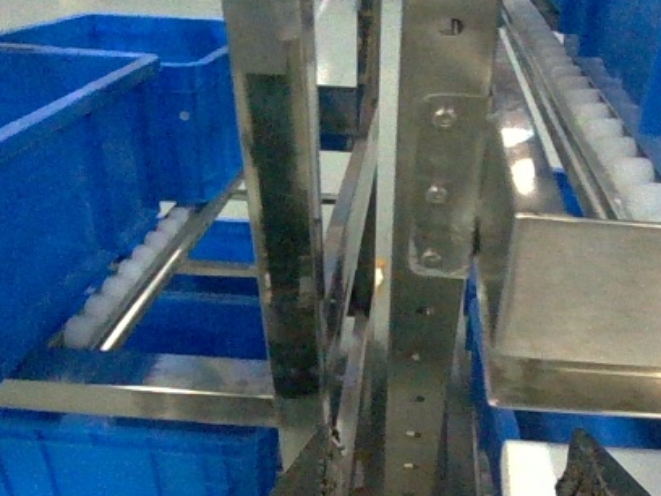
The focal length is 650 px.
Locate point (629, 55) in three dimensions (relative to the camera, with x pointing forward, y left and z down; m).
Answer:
(0.440, -0.206, -0.132)

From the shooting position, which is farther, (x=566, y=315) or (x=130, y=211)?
(x=130, y=211)

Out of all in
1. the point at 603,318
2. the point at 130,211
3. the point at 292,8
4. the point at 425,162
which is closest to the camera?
the point at 603,318

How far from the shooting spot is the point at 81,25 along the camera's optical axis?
41.29 inches

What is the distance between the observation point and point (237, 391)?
509 mm

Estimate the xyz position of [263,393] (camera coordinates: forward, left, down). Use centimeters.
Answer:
(50.8, 5.2, 11.5)

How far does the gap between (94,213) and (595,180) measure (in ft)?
1.468

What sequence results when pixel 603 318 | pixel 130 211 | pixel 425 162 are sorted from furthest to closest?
1. pixel 130 211
2. pixel 425 162
3. pixel 603 318

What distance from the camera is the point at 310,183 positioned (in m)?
0.386

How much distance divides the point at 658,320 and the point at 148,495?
0.730m

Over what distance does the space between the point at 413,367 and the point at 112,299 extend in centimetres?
29.7

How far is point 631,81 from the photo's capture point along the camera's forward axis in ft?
1.425

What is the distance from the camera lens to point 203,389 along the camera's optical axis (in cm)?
51.1

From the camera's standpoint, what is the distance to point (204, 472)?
787mm

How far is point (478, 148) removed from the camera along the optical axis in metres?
0.379

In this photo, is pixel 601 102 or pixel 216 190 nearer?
pixel 601 102

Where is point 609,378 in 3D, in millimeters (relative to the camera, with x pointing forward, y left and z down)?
(280, -127, 59)

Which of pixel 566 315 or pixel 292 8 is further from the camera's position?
pixel 292 8

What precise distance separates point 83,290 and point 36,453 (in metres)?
0.317

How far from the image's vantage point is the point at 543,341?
0.274m

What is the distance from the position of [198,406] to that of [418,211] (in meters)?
0.243

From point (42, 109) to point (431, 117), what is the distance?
32.0cm

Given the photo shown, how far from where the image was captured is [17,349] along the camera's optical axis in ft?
1.687
